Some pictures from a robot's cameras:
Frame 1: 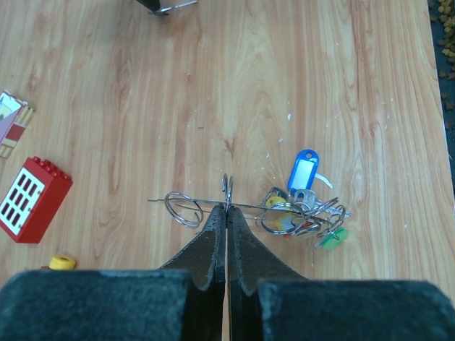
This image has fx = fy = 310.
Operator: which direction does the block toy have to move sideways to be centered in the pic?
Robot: right
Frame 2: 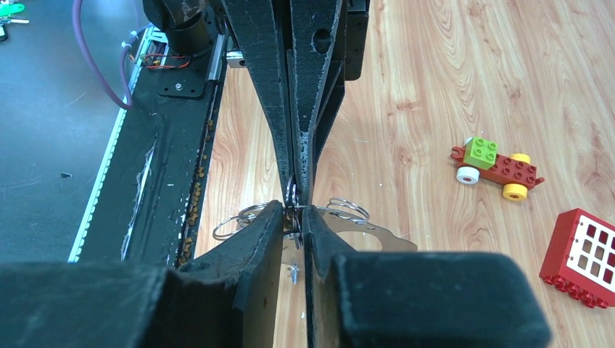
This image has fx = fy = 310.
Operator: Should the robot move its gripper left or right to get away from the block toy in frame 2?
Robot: left
